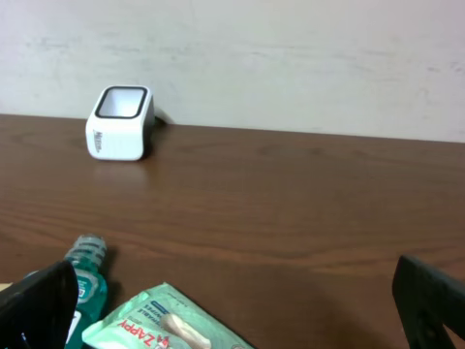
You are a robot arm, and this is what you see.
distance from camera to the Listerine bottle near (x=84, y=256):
28.0 centimeters
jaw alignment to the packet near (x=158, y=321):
left 5.2 centimeters, then down 12.0 centimeters
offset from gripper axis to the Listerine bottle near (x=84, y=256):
left 13.1 centimeters, then down 11.3 centimeters
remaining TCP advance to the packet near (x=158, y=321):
8.9 centimeters
